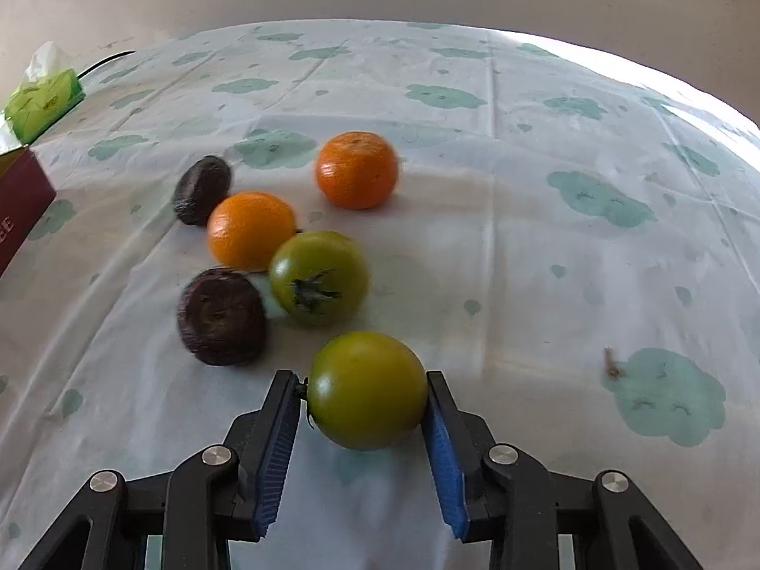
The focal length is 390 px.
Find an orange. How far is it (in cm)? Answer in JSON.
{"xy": [358, 163], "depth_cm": 17.3}
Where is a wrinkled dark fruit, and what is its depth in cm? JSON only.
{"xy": [222, 319], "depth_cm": 12.9}
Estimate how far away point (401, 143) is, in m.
0.23
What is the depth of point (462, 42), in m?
0.38
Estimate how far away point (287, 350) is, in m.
0.14
